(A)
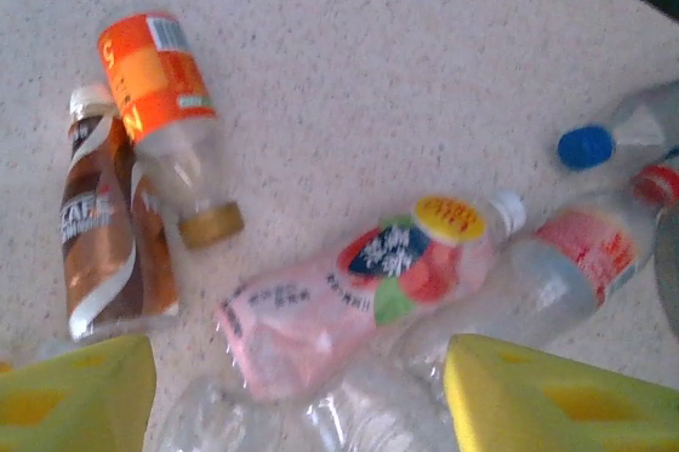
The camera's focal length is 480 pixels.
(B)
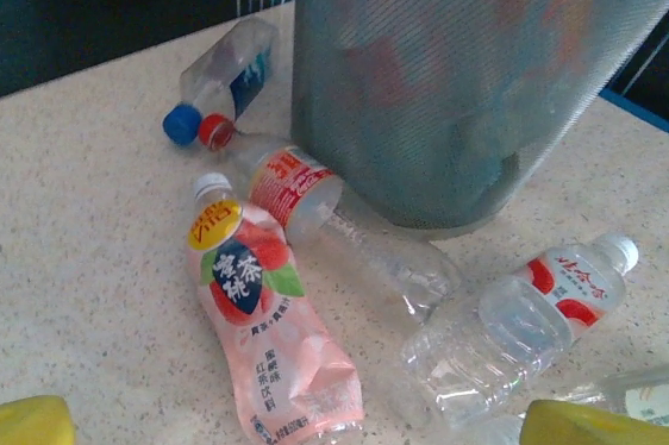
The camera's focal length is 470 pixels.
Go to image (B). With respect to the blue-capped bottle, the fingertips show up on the right side of the frame.
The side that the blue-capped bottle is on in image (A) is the right.
